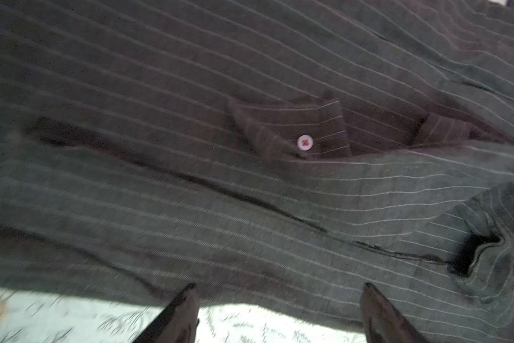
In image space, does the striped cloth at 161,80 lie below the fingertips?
No.
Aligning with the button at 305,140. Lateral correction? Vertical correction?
2.1 centimetres right / 3.2 centimetres up.
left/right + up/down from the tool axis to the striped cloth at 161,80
8.2 centimetres left / 7.4 centimetres up.
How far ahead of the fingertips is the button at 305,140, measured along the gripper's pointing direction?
10.0 centimetres.
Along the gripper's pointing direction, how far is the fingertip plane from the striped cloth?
10.1 centimetres.
